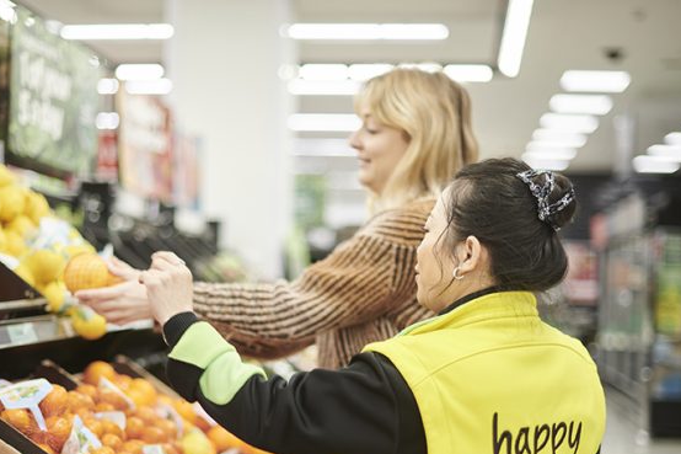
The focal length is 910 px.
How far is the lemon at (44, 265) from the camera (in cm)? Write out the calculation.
Endpoints: (24, 263), (64, 263)
True size ≈ 11.4 cm
Apparent size = 64 - 24 = 40 px
Distance from the camera = focal length × true size / apparent size = 910 × 11.4 / 40 = 259.4 cm
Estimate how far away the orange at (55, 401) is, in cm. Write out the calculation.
Endpoints: (65, 389), (44, 417)
True size ≈ 8.5 cm
Apparent size = √((65 - 44)² + (417 - 389)²) = 35 px
Distance from the camera = focal length × true size / apparent size = 910 × 8.5 / 35 = 221.0 cm
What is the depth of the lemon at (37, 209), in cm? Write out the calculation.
Endpoints: (37, 192), (37, 224)
True size ≈ 10.3 cm
Apparent size = 224 - 192 = 32 px
Distance from the camera = focal length × true size / apparent size = 910 × 10.3 / 32 = 292.9 cm
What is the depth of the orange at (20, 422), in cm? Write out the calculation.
Endpoints: (4, 410), (35, 431)
True size ≈ 8.7 cm
Apparent size = √((35 - 4)² + (431 - 410)²) = 37 px
Distance from the camera = focal length × true size / apparent size = 910 × 8.7 / 37 = 214.0 cm
